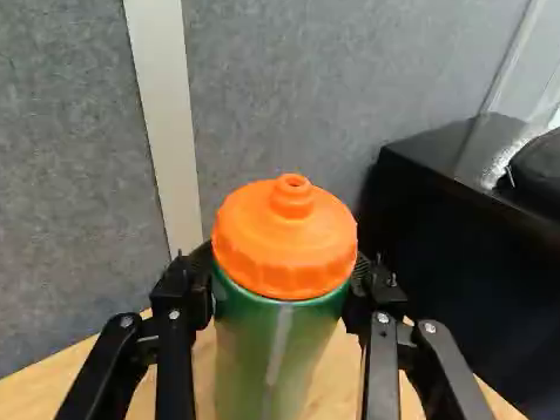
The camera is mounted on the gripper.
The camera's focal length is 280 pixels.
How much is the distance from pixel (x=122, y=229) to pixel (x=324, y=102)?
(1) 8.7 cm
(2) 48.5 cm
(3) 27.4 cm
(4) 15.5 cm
3
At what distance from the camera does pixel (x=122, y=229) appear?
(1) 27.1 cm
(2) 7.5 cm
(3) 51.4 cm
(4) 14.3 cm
1
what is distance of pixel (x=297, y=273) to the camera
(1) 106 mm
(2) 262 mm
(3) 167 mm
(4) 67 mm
1
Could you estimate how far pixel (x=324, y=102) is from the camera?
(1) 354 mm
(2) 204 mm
1
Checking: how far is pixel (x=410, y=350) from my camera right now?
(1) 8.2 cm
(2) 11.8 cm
2
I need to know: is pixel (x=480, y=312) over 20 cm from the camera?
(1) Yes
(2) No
1
